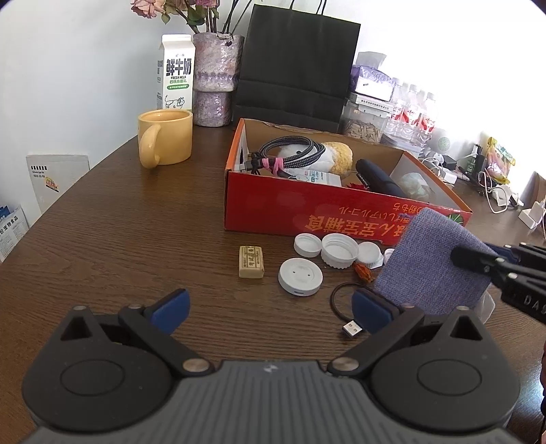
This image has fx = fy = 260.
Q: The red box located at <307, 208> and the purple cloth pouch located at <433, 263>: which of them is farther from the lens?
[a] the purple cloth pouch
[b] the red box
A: [b] the red box
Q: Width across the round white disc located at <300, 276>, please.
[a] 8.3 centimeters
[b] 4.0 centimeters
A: [b] 4.0 centimeters
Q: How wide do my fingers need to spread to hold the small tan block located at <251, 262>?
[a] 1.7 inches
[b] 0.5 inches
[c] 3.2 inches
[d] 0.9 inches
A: [d] 0.9 inches
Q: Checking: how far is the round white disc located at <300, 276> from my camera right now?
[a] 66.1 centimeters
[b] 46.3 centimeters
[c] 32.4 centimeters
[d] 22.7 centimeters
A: [d] 22.7 centimeters
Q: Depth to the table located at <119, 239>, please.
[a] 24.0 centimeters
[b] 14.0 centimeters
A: [a] 24.0 centimeters
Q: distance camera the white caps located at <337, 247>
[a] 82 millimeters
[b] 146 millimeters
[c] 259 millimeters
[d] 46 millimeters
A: [c] 259 millimeters
